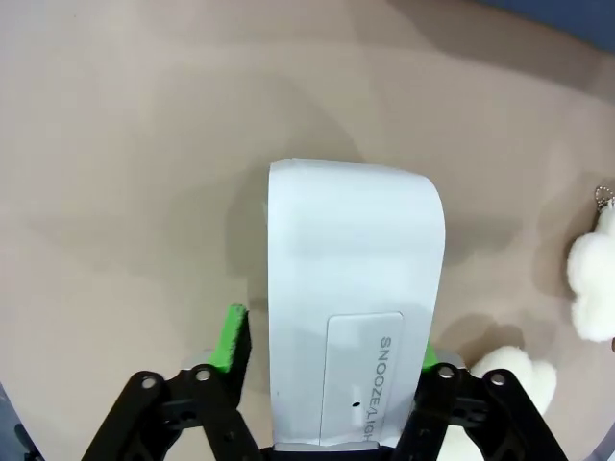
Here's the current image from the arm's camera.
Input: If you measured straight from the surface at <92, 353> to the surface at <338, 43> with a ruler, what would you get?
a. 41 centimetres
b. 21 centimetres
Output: b
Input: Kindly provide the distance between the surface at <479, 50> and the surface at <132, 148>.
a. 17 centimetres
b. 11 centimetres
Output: a
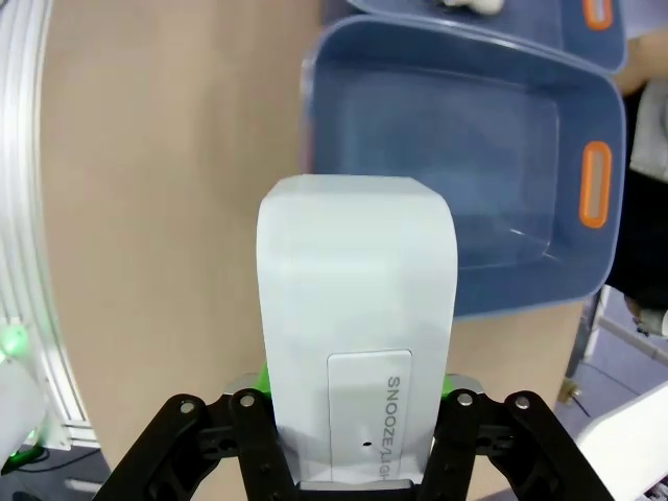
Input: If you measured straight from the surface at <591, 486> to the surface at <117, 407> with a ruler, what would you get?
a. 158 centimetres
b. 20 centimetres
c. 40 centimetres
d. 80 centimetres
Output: c
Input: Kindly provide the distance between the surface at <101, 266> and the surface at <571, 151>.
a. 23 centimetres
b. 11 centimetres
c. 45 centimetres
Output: c
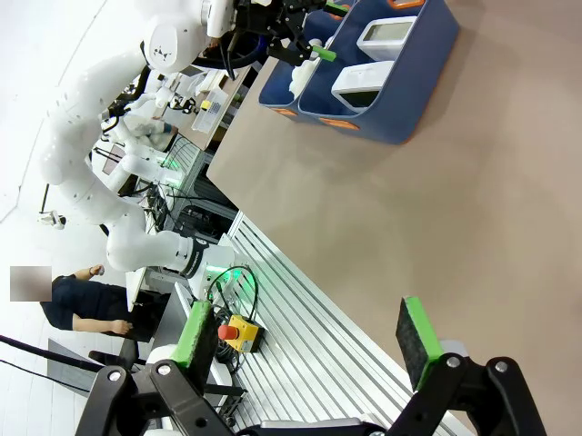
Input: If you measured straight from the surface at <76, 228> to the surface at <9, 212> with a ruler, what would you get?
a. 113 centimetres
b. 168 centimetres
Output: a
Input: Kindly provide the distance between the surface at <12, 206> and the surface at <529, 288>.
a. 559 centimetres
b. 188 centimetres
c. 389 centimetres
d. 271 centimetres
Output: a
